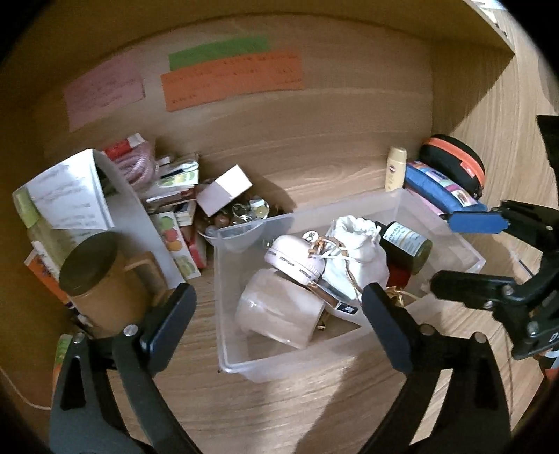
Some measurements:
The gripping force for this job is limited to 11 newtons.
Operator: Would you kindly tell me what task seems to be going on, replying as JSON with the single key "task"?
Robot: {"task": "handling or sorting small items in and around a clear plastic bin"}
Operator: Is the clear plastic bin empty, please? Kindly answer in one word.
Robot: No
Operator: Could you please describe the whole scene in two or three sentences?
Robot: A clear plastic bin holding an assortment of small items, including pale rounded objects and a dark bottle, sits on a wooden surface with a wooden panel behind it. Around it are a brown mug-like container, a cluster of small packets and boxes, and a black-and-orange case. Black mechanical gripper parts reach in from the bottom and the right side.
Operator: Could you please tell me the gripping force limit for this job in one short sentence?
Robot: The gripping force limit is 11 newtons.
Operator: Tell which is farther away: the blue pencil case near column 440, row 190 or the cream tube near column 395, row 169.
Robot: The cream tube
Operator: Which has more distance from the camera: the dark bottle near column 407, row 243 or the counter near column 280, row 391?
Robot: The dark bottle
